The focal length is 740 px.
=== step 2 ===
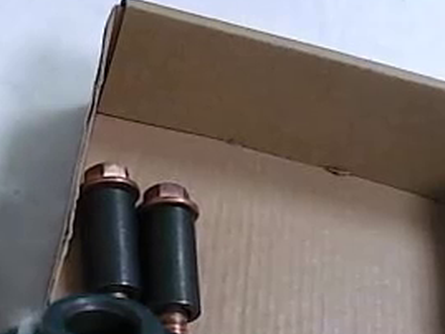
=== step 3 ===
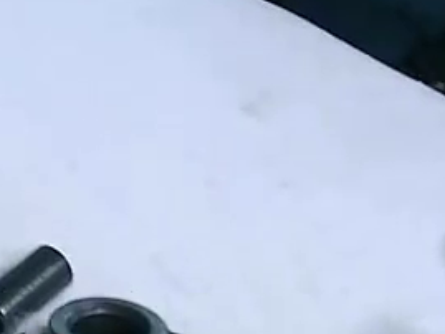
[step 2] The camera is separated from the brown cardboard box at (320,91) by 26.1 cm.
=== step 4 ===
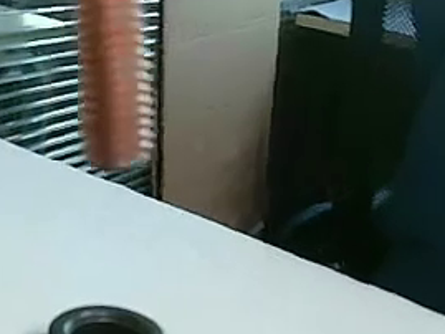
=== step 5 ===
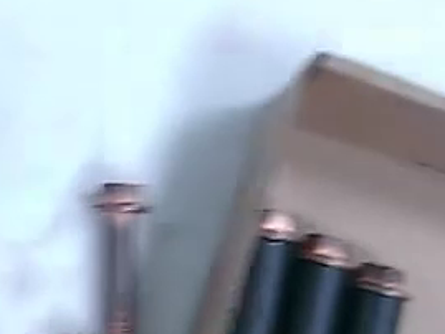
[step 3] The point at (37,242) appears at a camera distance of 27.7 cm.
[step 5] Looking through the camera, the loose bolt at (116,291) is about 23.6 cm away.
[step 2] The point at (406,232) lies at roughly 28.2 cm from the camera.
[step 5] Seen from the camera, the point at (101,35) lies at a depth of 25.7 cm.
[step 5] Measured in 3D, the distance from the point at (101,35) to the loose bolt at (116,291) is 8.8 cm.
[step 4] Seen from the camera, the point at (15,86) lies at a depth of 102.5 cm.
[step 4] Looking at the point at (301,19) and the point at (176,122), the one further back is the point at (301,19).
